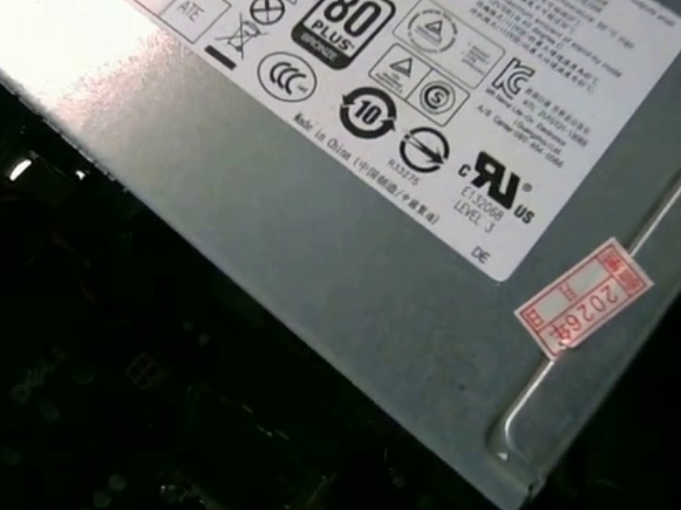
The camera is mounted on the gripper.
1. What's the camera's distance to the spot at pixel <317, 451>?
Close to 19.2 cm.
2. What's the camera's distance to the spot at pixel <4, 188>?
Close to 18.4 cm.
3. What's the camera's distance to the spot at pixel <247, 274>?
Close to 6.3 cm.
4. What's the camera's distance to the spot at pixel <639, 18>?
Close to 7.0 cm.
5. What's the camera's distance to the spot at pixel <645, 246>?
Close to 6.3 cm.
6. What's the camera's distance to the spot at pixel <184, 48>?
Close to 6.9 cm.
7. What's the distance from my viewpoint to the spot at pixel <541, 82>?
It's about 6.8 cm away.
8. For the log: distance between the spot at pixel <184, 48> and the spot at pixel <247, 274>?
roughly 3.1 cm
